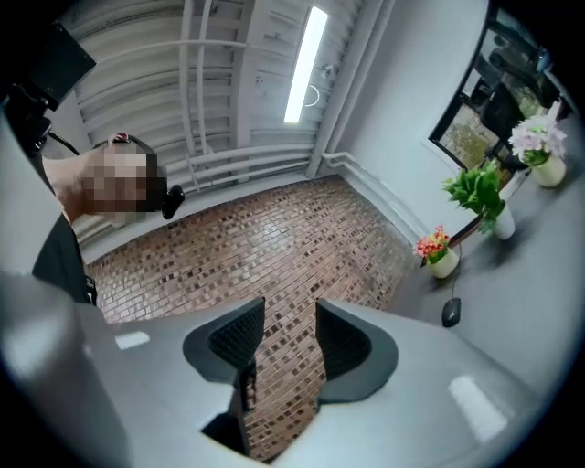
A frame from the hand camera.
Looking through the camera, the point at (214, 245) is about 1.2m away.
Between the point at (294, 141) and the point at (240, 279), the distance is 2.3m.
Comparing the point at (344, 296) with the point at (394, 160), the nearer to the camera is the point at (344, 296).
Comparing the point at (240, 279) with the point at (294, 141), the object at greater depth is the point at (294, 141).
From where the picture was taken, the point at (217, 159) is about 1.3m away.
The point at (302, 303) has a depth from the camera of 1.1m.
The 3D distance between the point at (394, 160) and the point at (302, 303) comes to 2.4m.
